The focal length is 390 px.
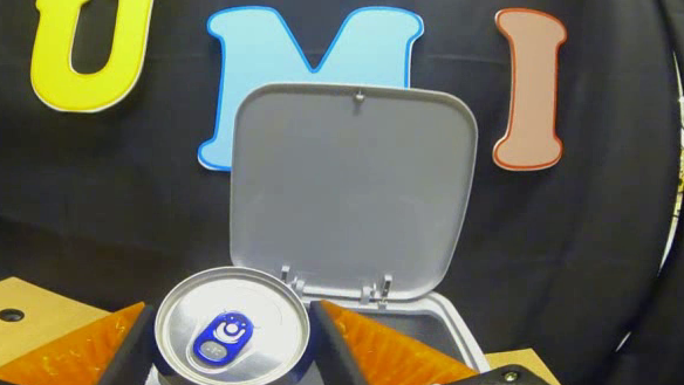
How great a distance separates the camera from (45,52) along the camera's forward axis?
481 millimetres

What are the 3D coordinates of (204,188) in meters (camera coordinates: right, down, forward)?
(-0.216, -0.004, 0.565)

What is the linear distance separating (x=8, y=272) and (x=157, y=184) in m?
0.493

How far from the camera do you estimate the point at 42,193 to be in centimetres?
54.9

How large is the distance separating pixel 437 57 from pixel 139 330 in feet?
1.856

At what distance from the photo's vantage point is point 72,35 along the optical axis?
0.486 m

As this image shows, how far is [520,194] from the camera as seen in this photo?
24.01 inches

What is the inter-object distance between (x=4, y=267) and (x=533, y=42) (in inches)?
47.28

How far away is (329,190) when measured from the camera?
293 mm

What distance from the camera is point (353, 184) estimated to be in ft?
0.956

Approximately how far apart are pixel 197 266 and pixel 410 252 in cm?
41.5

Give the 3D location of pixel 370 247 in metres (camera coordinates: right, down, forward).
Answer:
(0.026, 0.052, 0.314)

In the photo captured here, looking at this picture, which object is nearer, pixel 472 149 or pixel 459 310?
pixel 472 149

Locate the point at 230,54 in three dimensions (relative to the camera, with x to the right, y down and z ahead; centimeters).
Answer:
(-16.4, -24.1, 52.0)

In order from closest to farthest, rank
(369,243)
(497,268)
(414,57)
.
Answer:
(369,243) → (414,57) → (497,268)

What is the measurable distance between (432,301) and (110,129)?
56.6cm

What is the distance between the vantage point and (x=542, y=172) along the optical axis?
60.4 centimetres

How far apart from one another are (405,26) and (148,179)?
1.654 ft

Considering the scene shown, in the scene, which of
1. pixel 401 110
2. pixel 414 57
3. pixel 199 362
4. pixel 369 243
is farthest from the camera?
pixel 414 57

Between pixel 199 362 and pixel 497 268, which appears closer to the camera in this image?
pixel 199 362

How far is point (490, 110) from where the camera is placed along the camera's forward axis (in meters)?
0.568

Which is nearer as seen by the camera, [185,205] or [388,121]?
[388,121]

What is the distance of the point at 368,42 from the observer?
52.5 cm
